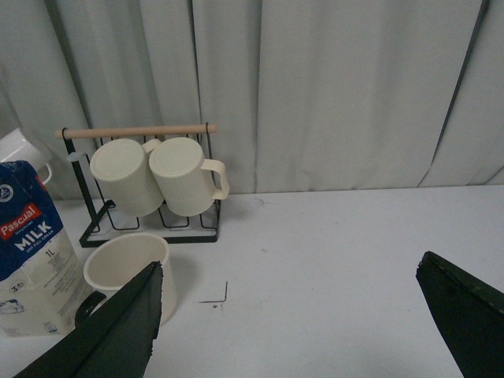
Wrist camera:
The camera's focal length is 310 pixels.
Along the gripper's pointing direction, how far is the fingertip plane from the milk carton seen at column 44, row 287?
15 cm

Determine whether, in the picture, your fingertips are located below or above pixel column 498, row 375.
Above

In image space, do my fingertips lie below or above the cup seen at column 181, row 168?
Below

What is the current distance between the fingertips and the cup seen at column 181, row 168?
32 cm

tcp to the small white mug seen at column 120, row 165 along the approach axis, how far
29 cm

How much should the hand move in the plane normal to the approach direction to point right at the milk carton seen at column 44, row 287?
Left 22 cm, down 18 cm

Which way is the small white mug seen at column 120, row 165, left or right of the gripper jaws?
Left

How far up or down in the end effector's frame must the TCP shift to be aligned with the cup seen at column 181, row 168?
Down 11 cm

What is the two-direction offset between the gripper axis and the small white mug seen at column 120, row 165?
Left 18 cm, down 10 cm

